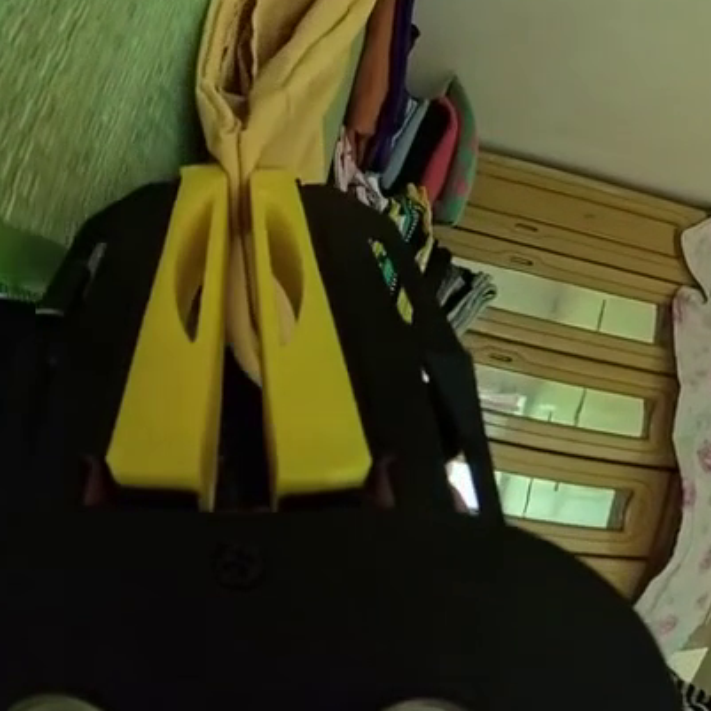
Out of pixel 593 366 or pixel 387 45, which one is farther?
pixel 593 366

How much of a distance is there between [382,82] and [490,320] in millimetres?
1375

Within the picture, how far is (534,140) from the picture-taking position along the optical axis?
218.8cm

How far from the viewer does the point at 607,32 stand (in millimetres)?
1384

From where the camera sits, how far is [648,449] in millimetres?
2274

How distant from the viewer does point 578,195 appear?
7.556ft

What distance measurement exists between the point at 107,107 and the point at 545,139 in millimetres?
2376

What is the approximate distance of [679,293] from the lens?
2213mm

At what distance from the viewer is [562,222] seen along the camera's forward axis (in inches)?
90.53

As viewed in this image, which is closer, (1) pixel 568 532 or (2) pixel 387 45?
(2) pixel 387 45

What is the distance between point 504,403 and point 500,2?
65.14 inches

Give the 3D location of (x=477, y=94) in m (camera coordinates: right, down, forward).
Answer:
(0.573, -1.067, 1.935)

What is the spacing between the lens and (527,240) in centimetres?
230.6

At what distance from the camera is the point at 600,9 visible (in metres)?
1.288

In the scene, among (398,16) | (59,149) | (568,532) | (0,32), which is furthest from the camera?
(568,532)

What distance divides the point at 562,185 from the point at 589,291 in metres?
0.530

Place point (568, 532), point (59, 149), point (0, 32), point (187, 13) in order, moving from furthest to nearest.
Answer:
point (568, 532) > point (187, 13) > point (59, 149) > point (0, 32)

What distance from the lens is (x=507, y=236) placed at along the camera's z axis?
2.306 metres

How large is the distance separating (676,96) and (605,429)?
1.462m

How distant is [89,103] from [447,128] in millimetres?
1865

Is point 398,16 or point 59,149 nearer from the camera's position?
point 59,149

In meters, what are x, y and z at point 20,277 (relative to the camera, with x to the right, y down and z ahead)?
(-0.117, -0.021, 0.149)

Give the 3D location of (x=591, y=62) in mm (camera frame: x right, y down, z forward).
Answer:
(939, -985, 1556)
